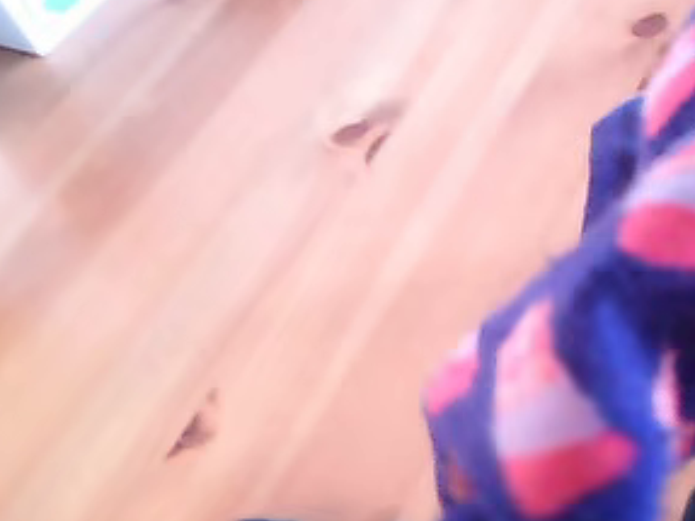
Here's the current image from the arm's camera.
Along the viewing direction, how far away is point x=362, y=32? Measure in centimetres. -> approx. 50.5 centimetres
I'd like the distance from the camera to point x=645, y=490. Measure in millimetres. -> approx. 104 millimetres
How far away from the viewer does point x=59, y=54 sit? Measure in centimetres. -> approx. 58.7 centimetres
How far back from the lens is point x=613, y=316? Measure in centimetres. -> approx. 10.5 centimetres
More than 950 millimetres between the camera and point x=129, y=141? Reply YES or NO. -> NO
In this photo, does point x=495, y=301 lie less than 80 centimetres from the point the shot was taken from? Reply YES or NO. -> YES
